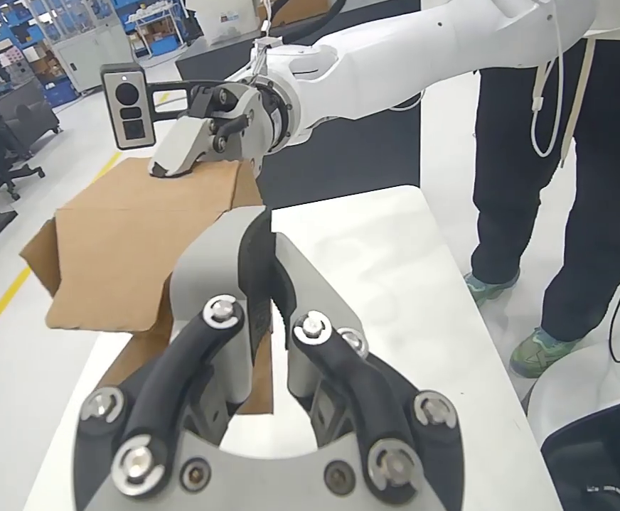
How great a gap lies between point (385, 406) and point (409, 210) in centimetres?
58.2

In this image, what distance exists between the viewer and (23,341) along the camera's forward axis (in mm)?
1473

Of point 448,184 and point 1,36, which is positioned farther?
point 1,36

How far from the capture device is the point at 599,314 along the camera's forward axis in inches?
36.64

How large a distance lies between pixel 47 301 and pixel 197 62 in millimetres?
1495

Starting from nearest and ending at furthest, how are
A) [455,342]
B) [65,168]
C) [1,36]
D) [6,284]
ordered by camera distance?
[455,342] → [6,284] → [65,168] → [1,36]

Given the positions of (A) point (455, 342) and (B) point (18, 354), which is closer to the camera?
(A) point (455, 342)

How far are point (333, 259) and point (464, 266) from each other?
964mm

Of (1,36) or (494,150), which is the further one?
(1,36)

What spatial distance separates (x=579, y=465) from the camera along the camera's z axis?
673 mm

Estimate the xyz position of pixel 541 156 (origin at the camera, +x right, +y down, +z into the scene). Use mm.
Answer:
(525, -225, 806)

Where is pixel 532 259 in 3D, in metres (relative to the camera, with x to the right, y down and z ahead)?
(0.815, 0.015, 1.328)

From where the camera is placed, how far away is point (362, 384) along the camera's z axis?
7.4 cm

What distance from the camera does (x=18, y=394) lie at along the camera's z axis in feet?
4.172

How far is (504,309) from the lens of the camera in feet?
3.995

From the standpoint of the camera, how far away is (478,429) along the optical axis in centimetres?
37.2

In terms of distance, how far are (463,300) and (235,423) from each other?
338 mm

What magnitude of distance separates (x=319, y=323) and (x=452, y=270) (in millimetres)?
474

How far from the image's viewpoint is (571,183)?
155.2 cm

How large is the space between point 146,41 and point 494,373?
736.6 cm

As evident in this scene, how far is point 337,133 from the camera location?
116.2 centimetres

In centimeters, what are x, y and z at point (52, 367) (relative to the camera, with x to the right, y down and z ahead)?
(-111.0, 49.1, 134.3)

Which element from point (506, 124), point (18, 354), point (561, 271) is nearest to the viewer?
point (506, 124)
